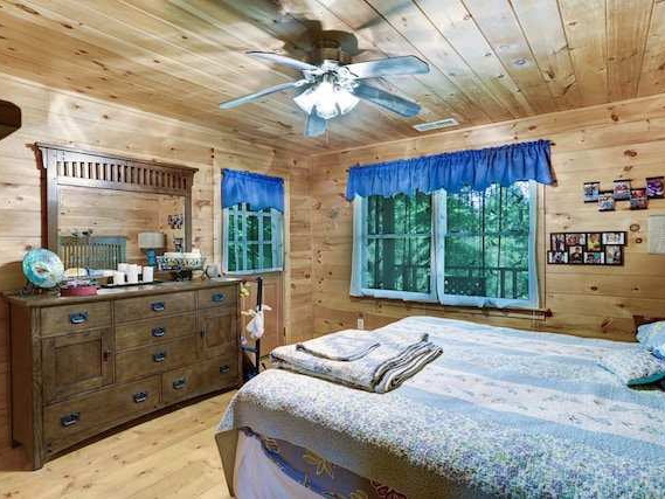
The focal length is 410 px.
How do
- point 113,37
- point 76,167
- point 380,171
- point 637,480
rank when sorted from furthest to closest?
1. point 380,171
2. point 76,167
3. point 113,37
4. point 637,480

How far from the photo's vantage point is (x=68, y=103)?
291 centimetres

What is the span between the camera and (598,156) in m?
3.23

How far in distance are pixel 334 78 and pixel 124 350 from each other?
220 cm

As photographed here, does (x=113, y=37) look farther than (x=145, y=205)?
No

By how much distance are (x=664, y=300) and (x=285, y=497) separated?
118 inches

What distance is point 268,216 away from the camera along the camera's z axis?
4495 mm

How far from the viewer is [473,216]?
12.7 feet

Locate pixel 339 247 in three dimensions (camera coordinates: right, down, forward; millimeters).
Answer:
(81, -28, 4742)

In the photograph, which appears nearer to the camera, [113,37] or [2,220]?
[113,37]

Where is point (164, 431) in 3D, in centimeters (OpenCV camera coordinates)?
(-115, 124, 282)

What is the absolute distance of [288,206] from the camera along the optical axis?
4.67 metres

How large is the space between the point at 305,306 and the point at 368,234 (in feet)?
3.84

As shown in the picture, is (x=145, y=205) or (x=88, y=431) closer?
(x=88, y=431)

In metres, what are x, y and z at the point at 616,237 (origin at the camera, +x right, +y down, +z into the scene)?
(2.18, -0.09, 3.17)

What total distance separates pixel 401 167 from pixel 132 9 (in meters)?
2.85

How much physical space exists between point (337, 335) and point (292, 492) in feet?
2.67

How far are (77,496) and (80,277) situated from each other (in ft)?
4.54

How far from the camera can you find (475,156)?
3.76 metres

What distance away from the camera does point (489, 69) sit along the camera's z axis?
99.2 inches

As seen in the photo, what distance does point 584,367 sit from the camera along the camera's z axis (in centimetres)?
193

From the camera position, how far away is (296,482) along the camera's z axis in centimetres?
162

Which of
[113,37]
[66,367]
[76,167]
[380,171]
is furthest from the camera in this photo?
[380,171]
